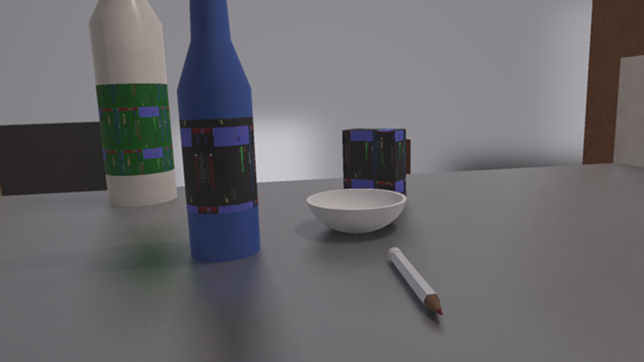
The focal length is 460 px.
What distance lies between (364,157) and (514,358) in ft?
1.175

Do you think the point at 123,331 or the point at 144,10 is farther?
the point at 144,10

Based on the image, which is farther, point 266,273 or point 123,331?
point 266,273

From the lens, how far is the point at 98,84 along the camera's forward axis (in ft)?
1.911

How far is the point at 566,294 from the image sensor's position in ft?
0.959

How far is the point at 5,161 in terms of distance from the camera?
240.3cm

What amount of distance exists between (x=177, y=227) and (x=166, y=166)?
0.511 feet

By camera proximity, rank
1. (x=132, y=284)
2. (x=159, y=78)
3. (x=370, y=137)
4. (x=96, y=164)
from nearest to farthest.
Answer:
(x=132, y=284), (x=370, y=137), (x=159, y=78), (x=96, y=164)

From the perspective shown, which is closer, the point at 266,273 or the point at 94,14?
the point at 266,273

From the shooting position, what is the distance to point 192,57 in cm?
35.9

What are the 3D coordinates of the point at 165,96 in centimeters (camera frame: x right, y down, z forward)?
(-20.7, -11.2, 61.3)

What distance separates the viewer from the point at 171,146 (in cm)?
63.0

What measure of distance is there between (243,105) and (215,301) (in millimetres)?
154

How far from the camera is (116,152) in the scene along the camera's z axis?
587 millimetres

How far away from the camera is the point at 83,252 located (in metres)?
0.413

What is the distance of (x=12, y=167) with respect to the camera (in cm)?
241.1

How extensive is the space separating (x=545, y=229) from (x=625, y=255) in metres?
0.081

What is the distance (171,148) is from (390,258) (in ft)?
1.281

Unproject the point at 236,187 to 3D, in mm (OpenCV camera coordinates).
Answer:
(-68, 5, 370)

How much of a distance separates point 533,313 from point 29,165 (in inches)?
106.87

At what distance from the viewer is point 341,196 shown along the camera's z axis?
50.2cm

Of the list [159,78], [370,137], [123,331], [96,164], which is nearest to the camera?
[123,331]

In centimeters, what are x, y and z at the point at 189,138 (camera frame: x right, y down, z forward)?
(-10.4, -3.4, 36.3)
